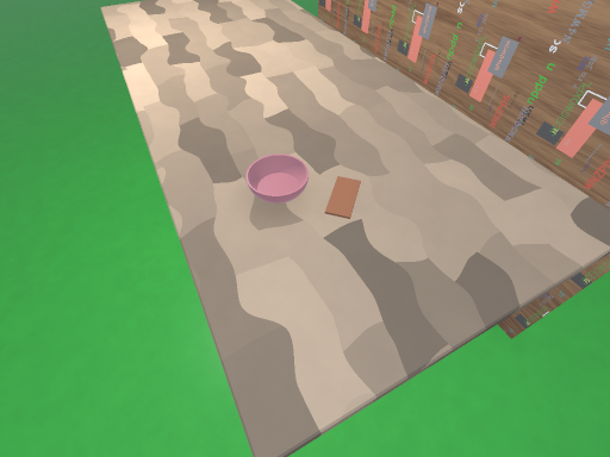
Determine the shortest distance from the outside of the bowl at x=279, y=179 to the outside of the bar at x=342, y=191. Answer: ~3.5cm
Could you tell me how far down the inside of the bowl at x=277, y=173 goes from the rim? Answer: ~2.3cm
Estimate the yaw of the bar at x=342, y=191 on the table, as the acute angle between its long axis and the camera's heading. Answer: ~18 deg
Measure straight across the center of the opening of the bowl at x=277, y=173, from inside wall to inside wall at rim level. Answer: ~7.7cm
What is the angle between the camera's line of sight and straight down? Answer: ~39 deg
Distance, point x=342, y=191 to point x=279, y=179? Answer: ~8.9cm
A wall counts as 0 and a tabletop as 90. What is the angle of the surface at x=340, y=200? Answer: ~90 deg
